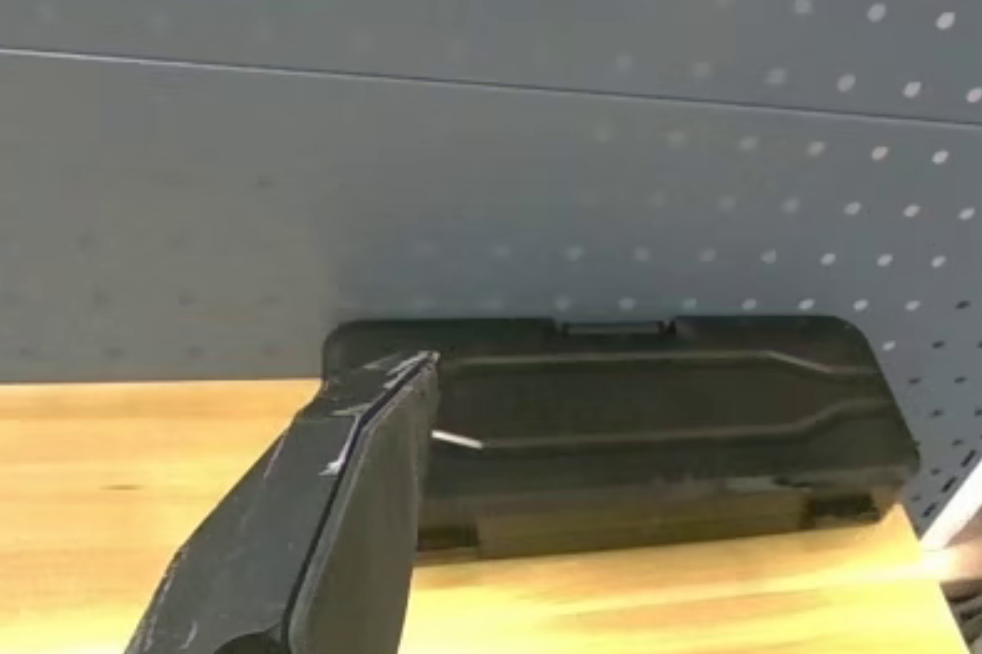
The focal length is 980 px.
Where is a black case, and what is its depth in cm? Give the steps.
Location: (692, 426)
Opposite edges: (621, 325), (624, 546)
Span in the image = sqrt((624 - 621)^2 + (546 - 325)^2) = 221 px
Real span ≈ 8.1 cm
Depth = focal length * real span / span in the image = 980 * 8.1 / 221 = 35.9 cm
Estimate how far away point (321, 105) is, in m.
0.278
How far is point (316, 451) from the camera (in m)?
0.094
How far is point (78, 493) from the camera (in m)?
0.306
